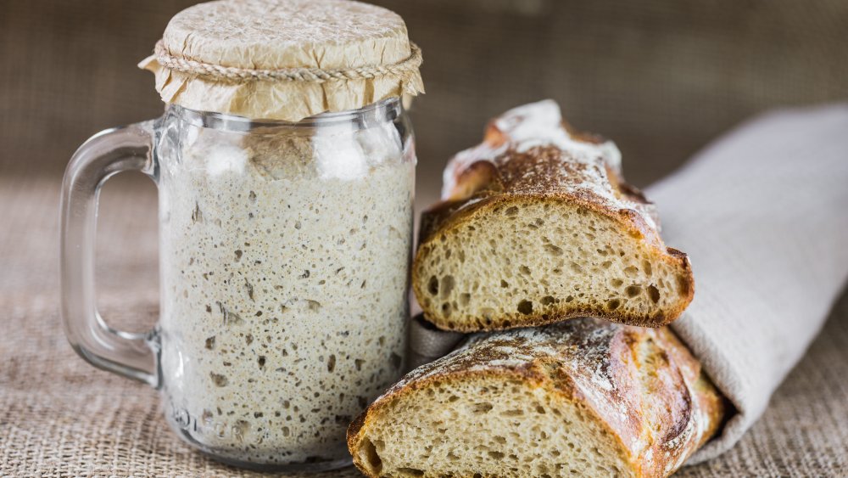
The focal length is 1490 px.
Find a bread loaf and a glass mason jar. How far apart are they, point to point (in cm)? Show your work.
Bread loaf: at (544, 233), depth ≈ 47.6 cm
Glass mason jar: at (258, 274), depth ≈ 46.4 cm
Difference in the image plane ≈ 9.1 cm
Depth difference = 47.6 − 46.4 = 1.2 cm
Distance = √(difference in the image plane² + depth difference²) = √(9.1² + 1.2²) = 9.2 cm
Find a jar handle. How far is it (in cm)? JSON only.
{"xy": [81, 250], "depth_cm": 50.0}
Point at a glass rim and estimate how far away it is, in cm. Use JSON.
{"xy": [306, 122], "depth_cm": 45.7}
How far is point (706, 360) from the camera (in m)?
0.517
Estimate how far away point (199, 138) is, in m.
0.464
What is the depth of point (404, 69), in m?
0.460
